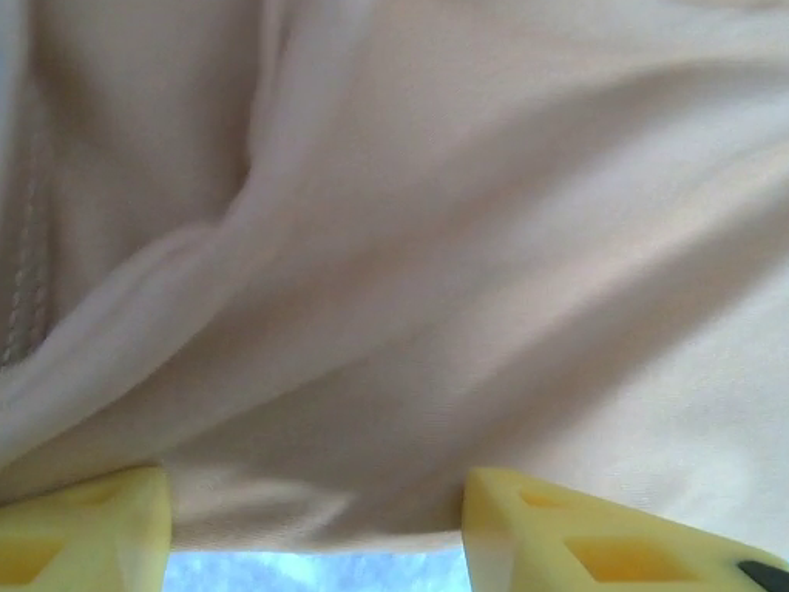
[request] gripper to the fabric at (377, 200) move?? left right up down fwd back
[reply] Travel 0.9 centimetres right, 4.3 centimetres up and 1.7 centimetres forward.
